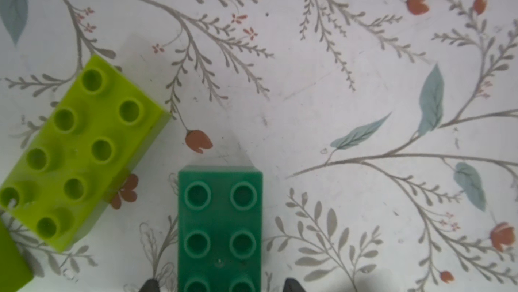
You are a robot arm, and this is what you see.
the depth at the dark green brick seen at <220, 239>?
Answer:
9 cm
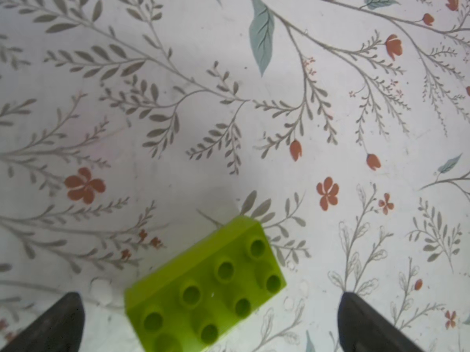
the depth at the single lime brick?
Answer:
10 cm
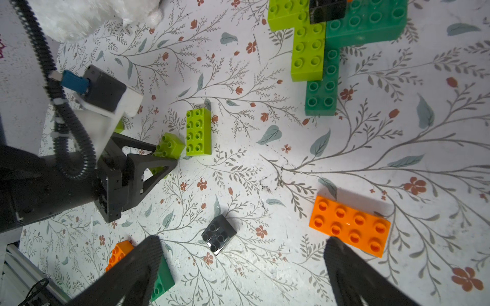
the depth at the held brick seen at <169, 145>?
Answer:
27 cm
